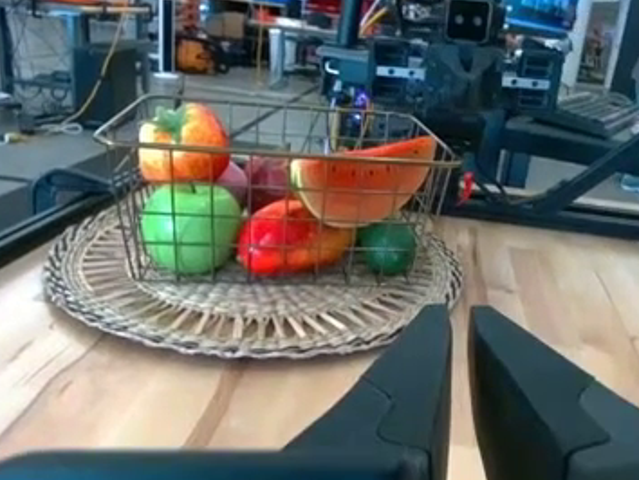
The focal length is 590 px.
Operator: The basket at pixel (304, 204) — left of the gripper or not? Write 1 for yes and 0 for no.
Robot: 1
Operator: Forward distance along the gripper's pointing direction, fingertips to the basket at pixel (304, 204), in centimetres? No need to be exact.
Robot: 29
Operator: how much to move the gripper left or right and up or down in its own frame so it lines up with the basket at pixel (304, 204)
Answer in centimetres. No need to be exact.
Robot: 8 left, then 7 down
